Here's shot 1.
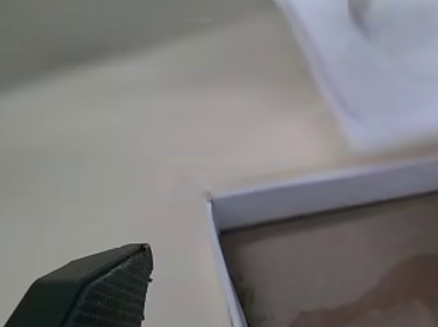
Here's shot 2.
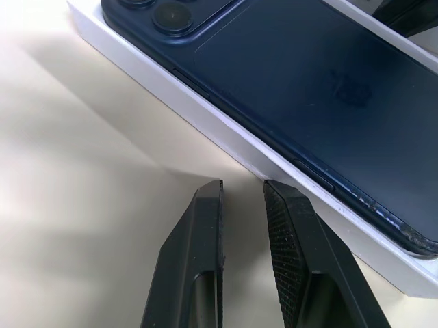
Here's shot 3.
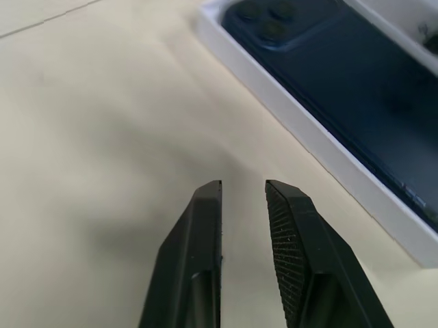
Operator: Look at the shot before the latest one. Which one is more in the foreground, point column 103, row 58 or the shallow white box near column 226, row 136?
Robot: shallow white box near column 226, row 136
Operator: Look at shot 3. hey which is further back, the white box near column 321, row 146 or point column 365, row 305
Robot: white box near column 321, row 146
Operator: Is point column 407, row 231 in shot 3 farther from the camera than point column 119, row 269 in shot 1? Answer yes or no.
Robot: Yes
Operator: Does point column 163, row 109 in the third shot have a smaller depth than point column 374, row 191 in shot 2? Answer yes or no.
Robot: No
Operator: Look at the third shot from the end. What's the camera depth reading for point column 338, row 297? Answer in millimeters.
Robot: 179
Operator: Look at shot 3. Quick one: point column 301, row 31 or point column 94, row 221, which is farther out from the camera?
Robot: point column 301, row 31
